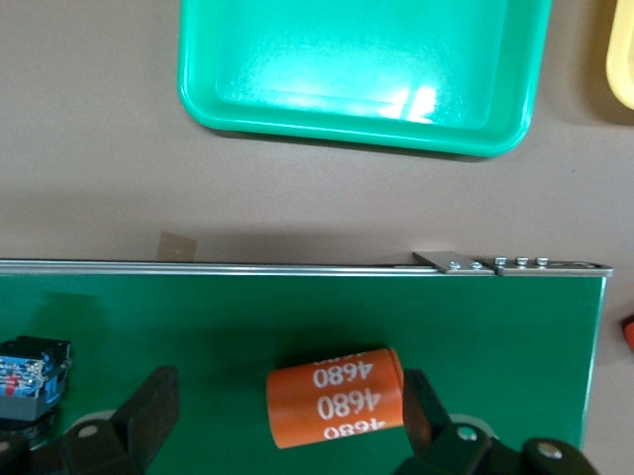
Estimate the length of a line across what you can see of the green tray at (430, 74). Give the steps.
Real span ~ 25.3 cm
Opposite edges: (178, 78), (537, 78)
Apparent span = 537 - 178 = 359 px
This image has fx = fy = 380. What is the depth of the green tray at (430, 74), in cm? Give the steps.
Distance = focal length * real span / apparent span = 380 * 25.3 / 359 = 26.8 cm
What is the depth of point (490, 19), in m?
0.285
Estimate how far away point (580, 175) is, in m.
0.307
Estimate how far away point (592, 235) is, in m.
0.316
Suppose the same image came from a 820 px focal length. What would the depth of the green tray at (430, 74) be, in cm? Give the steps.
Distance = focal length * real span / apparent span = 820 * 25.3 / 359 = 57.8 cm
